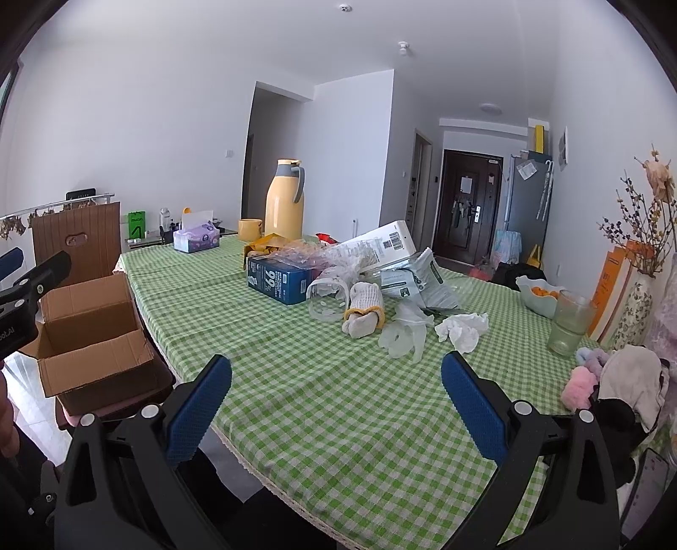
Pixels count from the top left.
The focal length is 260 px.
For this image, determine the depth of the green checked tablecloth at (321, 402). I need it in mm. Roughly 236 mm
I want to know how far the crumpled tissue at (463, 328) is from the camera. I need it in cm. Roughly 35.5 cm
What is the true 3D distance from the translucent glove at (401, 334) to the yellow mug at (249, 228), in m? Roughly 0.760 m
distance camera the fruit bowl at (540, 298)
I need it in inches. Roughly 18.2 in
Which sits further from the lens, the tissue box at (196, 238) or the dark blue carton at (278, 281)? The tissue box
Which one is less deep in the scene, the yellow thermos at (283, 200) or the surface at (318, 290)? The surface at (318, 290)
